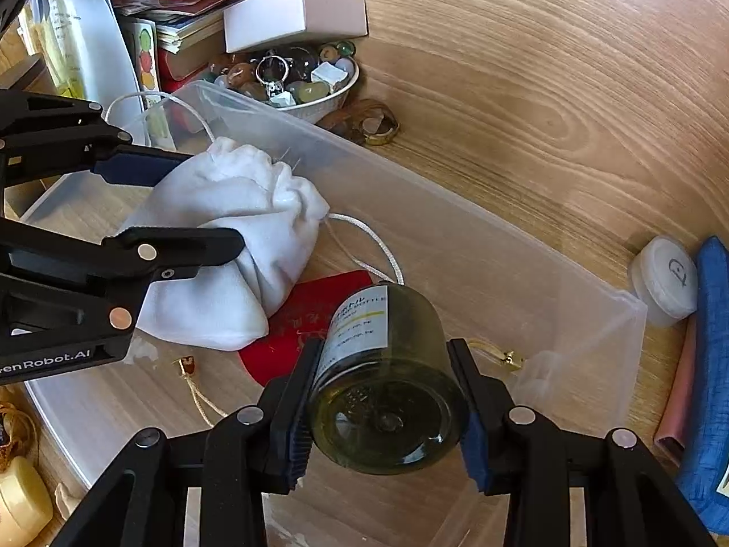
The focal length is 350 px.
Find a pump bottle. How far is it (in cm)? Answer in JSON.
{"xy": [388, 369], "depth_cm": 8.1}
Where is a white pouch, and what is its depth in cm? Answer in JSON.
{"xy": [277, 243], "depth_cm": 14.3}
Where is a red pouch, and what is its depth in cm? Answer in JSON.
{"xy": [303, 323], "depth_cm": 16.1}
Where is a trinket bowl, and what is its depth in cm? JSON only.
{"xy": [297, 84], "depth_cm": 19.7}
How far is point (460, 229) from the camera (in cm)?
13.8
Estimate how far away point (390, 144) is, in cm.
26.0
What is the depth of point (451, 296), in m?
0.172
